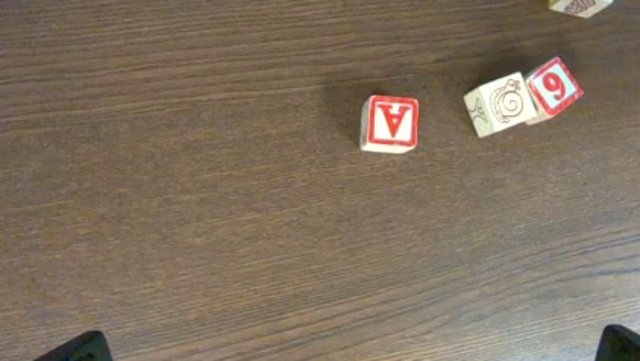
Operator: Has the spot at column 329, row 263 got more than 5 inches of space between it and the camera?
Robot: yes
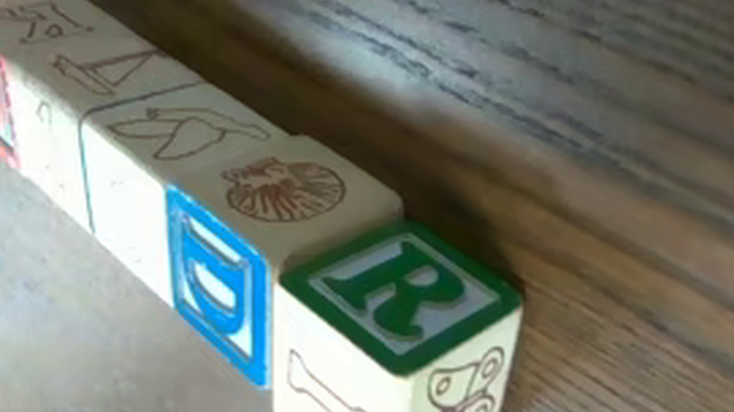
Operator: Has the spot at column 269, row 269 got more than 2 inches of space between it and the camera?
Robot: yes
